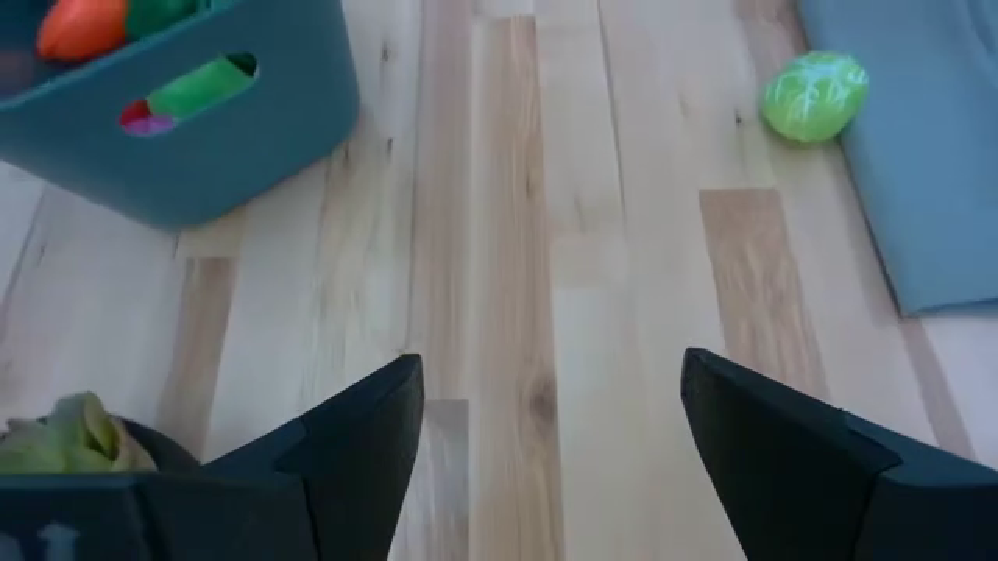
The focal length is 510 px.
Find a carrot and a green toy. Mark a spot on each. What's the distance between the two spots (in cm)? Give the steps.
Carrot: at (81, 33), depth ≈ 32.1 cm
Green toy: at (816, 94), depth ≈ 26.7 cm
Offset in the image plane ≈ 44.1 cm
Depth offset = 32.1 - 26.7 = 5.4 cm
Total distance = √(offset in the image plane² + depth offset²) = √(44.1² + 5.4²) = 44.4 cm
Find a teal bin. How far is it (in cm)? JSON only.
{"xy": [172, 178], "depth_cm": 24.7}
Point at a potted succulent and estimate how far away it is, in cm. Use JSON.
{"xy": [81, 441], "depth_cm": 17.4}
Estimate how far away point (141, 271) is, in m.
0.28
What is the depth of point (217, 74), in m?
0.29
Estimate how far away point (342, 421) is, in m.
0.07
